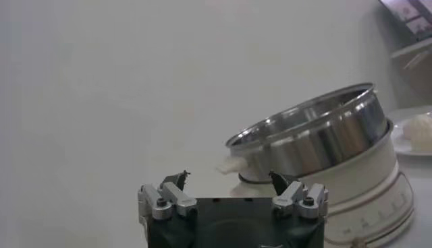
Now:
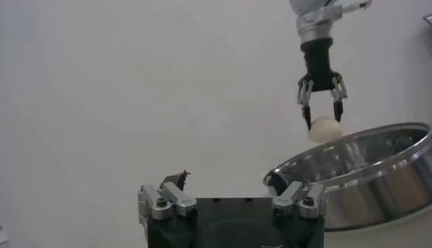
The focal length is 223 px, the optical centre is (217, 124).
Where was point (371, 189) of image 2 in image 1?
[320, 138]
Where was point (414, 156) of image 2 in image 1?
[357, 108]
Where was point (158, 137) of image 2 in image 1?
[120, 107]
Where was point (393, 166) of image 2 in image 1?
[340, 116]
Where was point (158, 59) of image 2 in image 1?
[117, 24]
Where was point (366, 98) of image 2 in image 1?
[325, 72]
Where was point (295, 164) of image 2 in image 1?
[257, 129]
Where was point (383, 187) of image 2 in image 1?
[330, 135]
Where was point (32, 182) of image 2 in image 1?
out of view
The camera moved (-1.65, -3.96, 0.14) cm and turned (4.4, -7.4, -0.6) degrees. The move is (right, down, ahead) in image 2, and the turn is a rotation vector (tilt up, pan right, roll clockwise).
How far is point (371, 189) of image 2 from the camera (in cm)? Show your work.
Same point in image 1: (320, 138)
Lens distortion: small
With the camera's turn undone = (320, 138) rotated by (-4.4, 7.4, 0.6) degrees = (358, 158)
Parallax in y = 158 - 189 = -31 px
Pixels from centre = 158 - 124 = 34 px
Depth = (focal length * move down - pixels from centre * move ahead) / parallax = (223 * (-3.96) - 34 * 0.14) / (-31) = (-883.08 - 4.76) / (-31) = -887.84 / (-31) = 28.6 cm
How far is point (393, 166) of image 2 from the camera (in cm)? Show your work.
Same point in image 1: (340, 116)
Lens distortion: small
With the camera's turn undone = (340, 116) rotated by (-4.4, 7.4, 0.6) degrees = (381, 135)
Parallax in y = 135 - 166 = -31 px
Pixels from centre = 135 - 124 = 11 px
Depth = (focal length * move down - pixels from centre * move ahead) / parallax = (223 * (-3.96) - 11 * 0.14) / (-31) = (-883.08 - 1.54) / (-31) = -884.62 / (-31) = 28.5 cm
